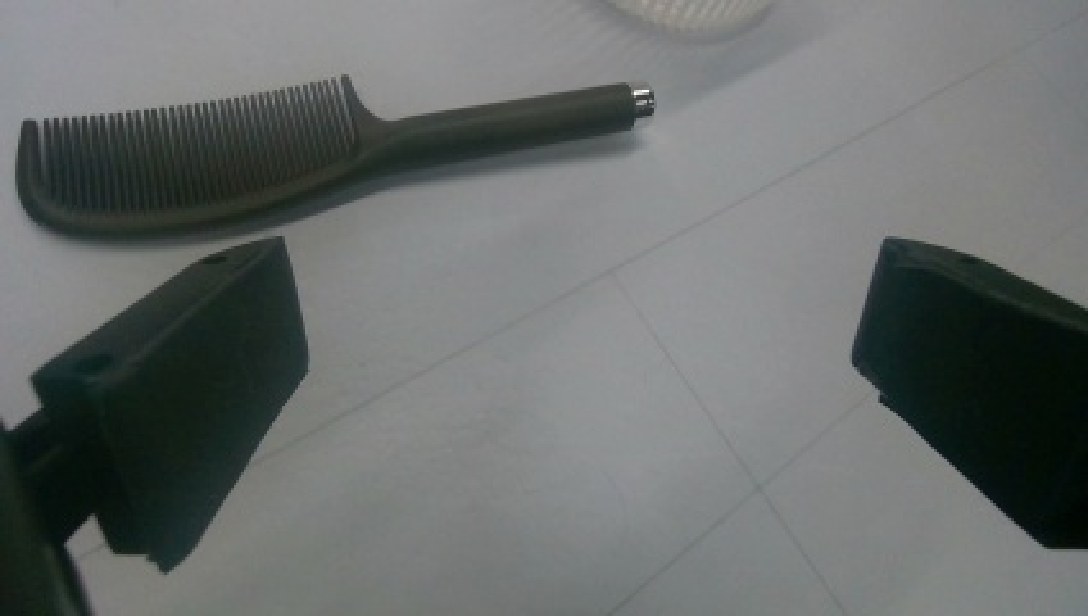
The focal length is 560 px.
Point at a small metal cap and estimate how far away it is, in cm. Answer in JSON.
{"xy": [640, 101], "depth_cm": 22.0}
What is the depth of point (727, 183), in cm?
23.8
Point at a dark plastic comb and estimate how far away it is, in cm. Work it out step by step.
Position in the image: (257, 147)
Opposite edges: (19, 187), (652, 99)
Size in the image = √((652 − 19)² + (187 − 99)²) = 639 px
Physical size ≈ 21.7 cm
Depth = focal length × physical size / size in the image = 560 × 21.7 / 639 = 19.0 cm
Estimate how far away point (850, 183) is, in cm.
25.4
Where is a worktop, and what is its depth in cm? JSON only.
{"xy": [540, 424], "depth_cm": 18.4}
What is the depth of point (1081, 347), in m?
0.058
